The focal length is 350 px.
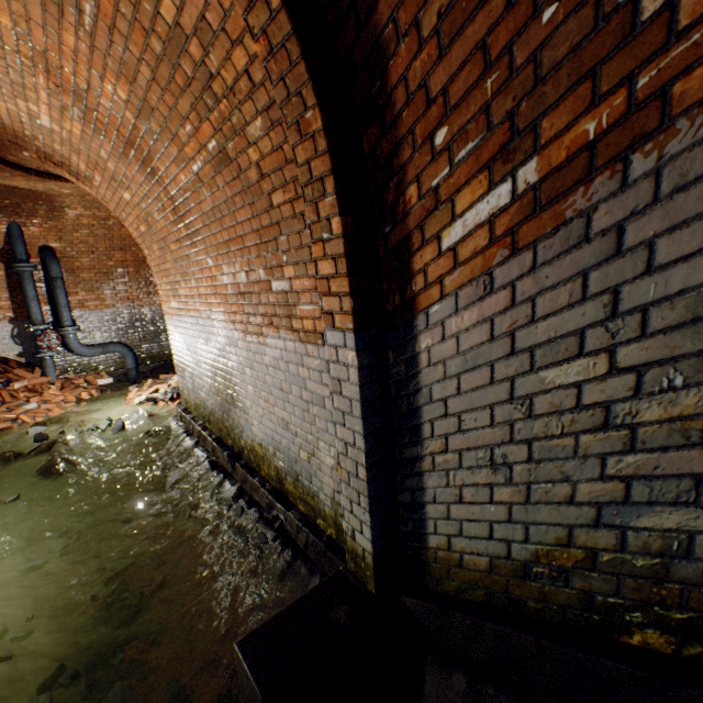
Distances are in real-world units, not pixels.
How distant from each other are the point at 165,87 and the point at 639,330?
2.99 meters

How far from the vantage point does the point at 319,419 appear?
2.59m

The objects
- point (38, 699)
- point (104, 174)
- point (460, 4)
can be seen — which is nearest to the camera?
point (460, 4)

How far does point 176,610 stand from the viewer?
2.88m

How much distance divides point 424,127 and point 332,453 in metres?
2.03

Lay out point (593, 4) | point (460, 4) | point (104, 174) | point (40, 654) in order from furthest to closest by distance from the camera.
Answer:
point (104, 174) > point (40, 654) > point (460, 4) > point (593, 4)

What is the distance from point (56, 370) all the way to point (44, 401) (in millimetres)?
996

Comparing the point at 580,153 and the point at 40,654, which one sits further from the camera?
the point at 40,654

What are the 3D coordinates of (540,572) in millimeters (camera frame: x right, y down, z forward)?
(775, 906, 1438)

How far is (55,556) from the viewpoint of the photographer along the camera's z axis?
3.79 metres

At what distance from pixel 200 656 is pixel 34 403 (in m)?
6.98

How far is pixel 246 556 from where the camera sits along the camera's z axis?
315 centimetres

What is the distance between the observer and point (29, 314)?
299 inches

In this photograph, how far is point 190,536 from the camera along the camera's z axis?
363 cm

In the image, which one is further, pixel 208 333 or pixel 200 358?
pixel 200 358

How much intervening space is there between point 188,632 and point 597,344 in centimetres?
335

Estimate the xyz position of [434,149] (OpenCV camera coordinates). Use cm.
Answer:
(33, -80, 139)

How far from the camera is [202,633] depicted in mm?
2652

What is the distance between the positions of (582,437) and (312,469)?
81.4 inches

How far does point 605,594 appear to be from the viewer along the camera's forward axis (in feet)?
4.13

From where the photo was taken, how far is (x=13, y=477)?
194 inches

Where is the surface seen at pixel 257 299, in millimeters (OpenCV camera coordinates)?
(-790, -439, 2957)

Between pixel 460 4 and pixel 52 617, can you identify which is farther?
pixel 52 617
